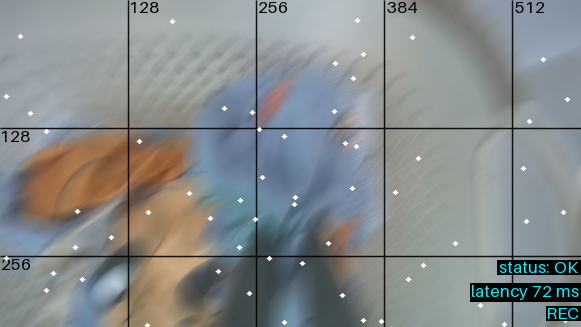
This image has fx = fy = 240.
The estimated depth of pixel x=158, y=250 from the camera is 156 millimeters.
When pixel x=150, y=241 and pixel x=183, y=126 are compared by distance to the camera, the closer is pixel x=150, y=241.
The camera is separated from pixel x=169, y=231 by 162 millimeters.
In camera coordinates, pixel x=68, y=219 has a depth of 148 millimeters.
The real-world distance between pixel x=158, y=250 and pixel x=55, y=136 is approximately 100 millimeters.
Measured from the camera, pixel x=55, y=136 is 152 millimeters away.
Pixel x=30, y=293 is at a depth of 145 millimeters.
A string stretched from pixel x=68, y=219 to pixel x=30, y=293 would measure 53 millimeters.
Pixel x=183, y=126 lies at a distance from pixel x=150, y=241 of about 88 millimeters.
